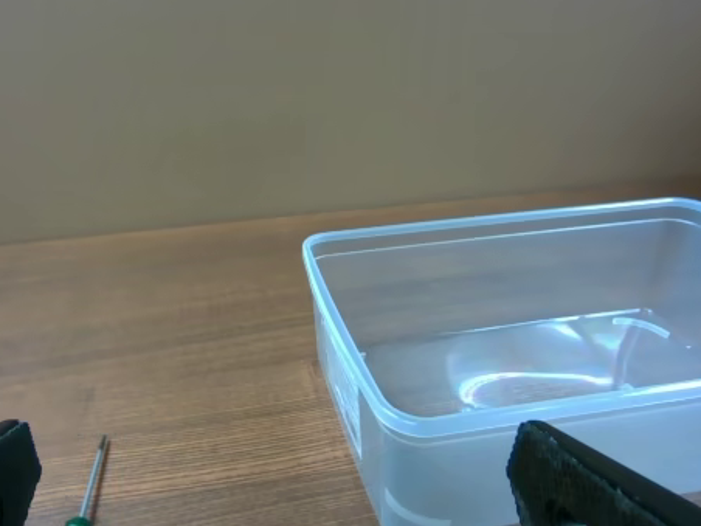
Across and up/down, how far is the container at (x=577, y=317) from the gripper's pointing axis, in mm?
It's 241 mm right and 140 mm down.

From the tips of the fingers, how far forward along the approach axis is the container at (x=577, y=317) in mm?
It's 272 mm.

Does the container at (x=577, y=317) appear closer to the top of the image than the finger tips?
Yes.

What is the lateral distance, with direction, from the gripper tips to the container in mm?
It comes to 241 mm right.

